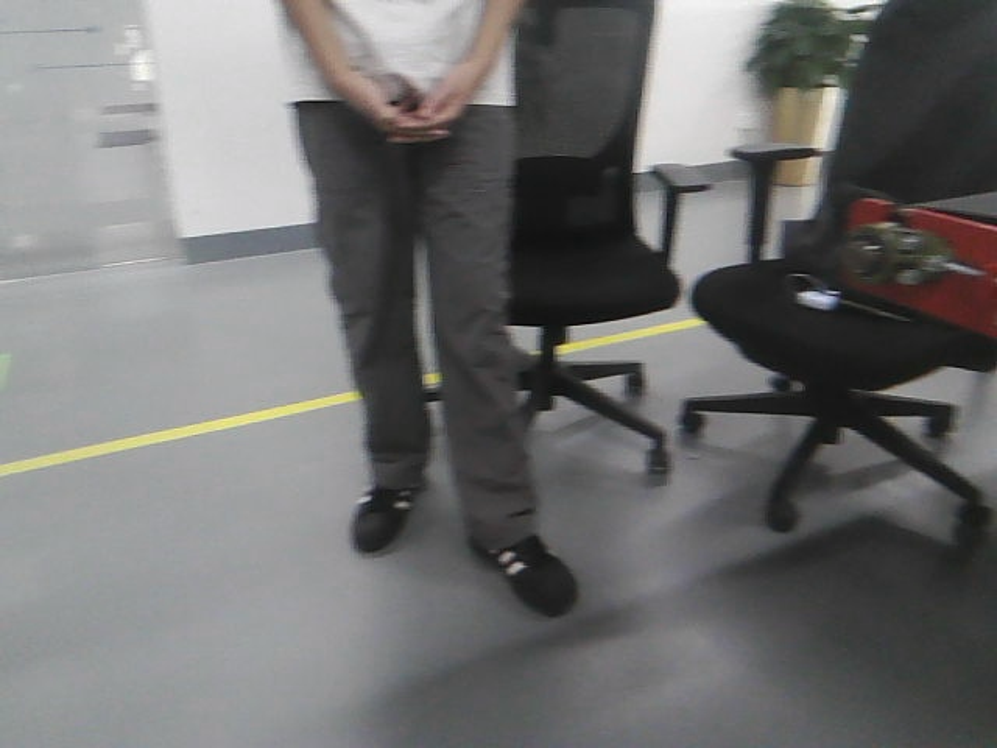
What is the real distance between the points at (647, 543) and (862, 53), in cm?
120.9
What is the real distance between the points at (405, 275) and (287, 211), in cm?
204.7
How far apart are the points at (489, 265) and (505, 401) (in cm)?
24.2
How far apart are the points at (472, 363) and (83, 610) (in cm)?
83.2
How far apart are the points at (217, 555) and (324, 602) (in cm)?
28.3
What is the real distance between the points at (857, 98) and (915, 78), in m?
0.124
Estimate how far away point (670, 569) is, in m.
1.437
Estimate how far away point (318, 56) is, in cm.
118.7
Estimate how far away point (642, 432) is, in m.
1.820
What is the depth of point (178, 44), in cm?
297.2
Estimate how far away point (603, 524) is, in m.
1.546
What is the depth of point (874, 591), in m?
1.344
